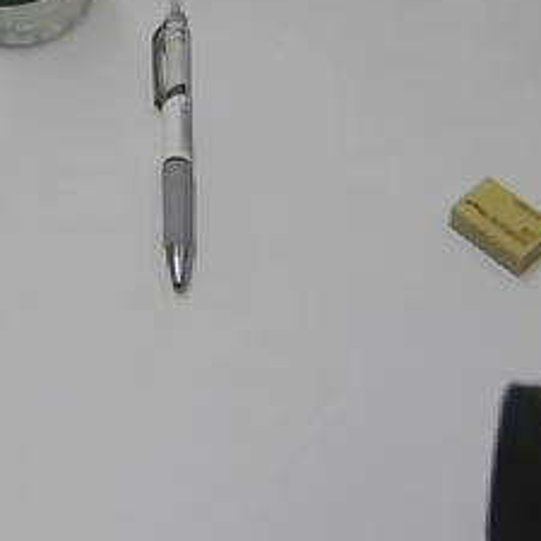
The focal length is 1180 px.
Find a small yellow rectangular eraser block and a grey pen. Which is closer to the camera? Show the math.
Small yellow rectangular eraser block: pixel (515, 232), depth ≈ 42.0 cm
Grey pen: pixel (174, 39), depth ≈ 49.4 cm
Compare the depths: 42.0 < 49.4
Closer: small yellow rectangular eraser block
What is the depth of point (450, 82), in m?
0.48
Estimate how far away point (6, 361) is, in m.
0.41
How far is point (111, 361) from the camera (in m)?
0.40
